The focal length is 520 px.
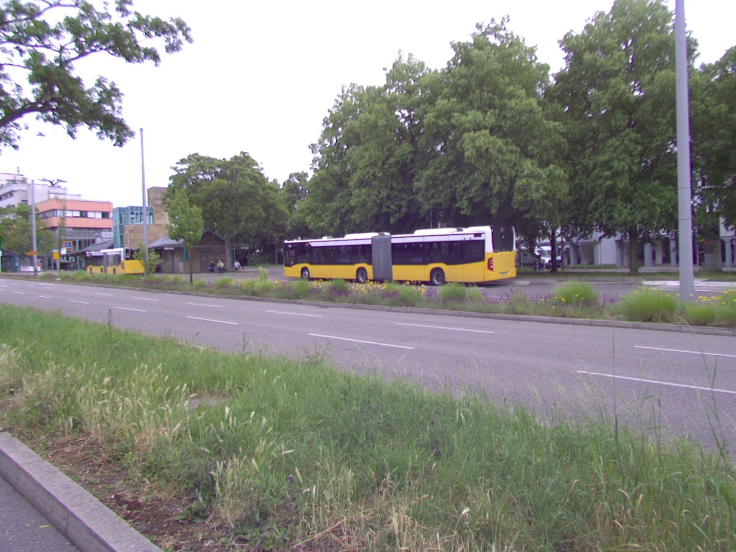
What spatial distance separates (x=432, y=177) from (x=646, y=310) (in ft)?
61.0

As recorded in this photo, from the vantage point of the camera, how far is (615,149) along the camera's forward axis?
27315mm

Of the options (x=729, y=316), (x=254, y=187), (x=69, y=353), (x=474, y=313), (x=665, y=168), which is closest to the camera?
(x=69, y=353)

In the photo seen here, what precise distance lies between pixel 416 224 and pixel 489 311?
2145cm

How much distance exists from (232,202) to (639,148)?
143ft

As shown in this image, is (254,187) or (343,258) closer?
(343,258)

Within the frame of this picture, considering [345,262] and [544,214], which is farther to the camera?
[345,262]

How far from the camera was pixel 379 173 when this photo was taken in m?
33.6

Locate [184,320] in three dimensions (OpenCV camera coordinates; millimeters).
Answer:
(-5310, 1239, 14991)

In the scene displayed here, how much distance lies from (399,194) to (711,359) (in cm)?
2740

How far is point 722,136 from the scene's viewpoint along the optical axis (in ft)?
86.0

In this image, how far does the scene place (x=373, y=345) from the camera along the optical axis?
988cm

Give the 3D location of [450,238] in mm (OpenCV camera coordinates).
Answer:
(4335, -1890, 27105)

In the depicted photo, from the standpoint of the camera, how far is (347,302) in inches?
787

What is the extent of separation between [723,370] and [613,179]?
25.1 m

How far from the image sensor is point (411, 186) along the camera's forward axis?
111 feet

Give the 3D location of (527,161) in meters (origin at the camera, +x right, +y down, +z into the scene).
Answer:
(8.46, -5.96, 27.37)

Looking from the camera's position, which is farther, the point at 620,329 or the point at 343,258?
the point at 343,258

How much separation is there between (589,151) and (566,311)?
58.3 ft

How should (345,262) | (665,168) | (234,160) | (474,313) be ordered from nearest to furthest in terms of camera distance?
1. (474,313)
2. (665,168)
3. (345,262)
4. (234,160)

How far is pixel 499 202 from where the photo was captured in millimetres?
27741

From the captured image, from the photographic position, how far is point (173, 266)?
5987 centimetres

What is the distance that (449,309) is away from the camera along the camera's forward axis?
660 inches
